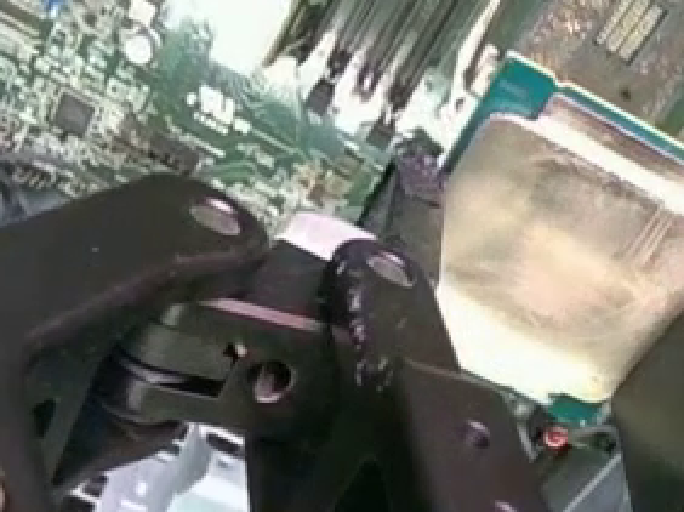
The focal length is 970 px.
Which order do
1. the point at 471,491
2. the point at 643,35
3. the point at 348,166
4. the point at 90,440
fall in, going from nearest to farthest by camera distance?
the point at 471,491, the point at 90,440, the point at 643,35, the point at 348,166

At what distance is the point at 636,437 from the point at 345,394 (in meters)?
0.06

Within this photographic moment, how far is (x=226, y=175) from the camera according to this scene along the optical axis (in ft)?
1.06

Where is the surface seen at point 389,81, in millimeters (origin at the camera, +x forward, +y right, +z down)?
(296, 15, -52)

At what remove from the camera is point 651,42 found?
0.899 ft

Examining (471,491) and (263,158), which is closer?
(471,491)

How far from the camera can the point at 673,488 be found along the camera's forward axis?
125 mm

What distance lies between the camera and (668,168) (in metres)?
0.14

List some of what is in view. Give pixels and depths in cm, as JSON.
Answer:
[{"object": "cpu", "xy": [578, 260], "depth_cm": 14.2}]

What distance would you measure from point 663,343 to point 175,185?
7.9cm

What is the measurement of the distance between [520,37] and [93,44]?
0.13m

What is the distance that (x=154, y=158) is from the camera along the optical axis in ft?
1.06

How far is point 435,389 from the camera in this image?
8.9 centimetres

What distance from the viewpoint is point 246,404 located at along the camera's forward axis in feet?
0.35

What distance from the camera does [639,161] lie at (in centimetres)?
13.7

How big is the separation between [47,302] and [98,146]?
0.25 metres

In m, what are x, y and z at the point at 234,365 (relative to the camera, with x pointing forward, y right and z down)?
(0.105, -0.011, 0.012)

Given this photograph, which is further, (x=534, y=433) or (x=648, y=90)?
(x=534, y=433)
